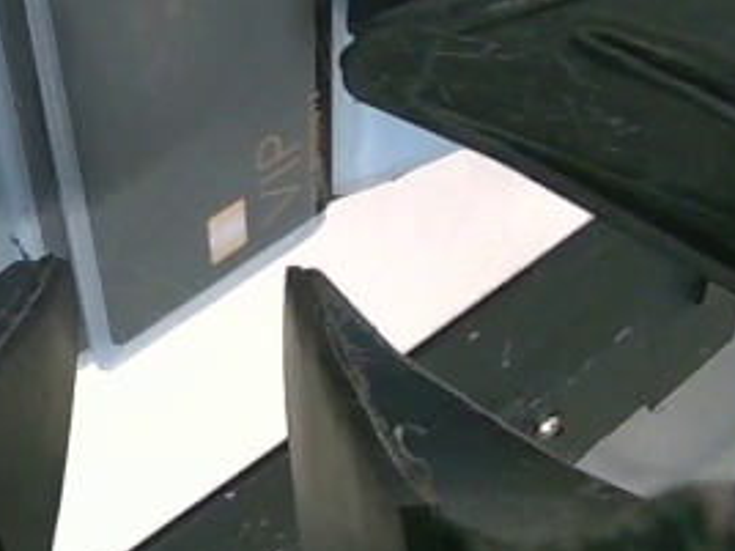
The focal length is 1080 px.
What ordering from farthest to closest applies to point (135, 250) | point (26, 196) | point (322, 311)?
point (135, 250), point (26, 196), point (322, 311)

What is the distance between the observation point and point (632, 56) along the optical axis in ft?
0.541

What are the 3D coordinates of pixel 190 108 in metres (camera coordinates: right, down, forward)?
(-0.028, -0.027, 0.169)

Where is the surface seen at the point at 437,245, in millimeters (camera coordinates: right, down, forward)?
(17, -8, 276)

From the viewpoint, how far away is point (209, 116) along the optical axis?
0.173m

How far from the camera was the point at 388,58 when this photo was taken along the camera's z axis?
0.168 metres

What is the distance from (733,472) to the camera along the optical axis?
616mm

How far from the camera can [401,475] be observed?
0.256 ft

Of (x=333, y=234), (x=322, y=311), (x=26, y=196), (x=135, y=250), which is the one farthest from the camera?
(x=333, y=234)

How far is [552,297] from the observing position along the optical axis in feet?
1.115

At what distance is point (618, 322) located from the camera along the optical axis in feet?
1.266

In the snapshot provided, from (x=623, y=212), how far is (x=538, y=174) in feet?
0.046

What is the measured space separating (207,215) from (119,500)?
8.5 centimetres

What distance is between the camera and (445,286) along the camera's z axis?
291 mm

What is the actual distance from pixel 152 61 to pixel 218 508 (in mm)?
145

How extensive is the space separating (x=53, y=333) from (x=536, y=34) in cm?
8.4

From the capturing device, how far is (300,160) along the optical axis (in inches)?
7.77

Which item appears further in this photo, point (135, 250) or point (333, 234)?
point (333, 234)

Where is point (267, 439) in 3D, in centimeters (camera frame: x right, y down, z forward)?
(-2.5, 4.0, 27.0)

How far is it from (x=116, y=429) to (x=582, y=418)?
0.740 feet

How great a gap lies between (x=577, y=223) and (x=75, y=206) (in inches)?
7.72

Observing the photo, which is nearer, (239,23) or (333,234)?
(239,23)
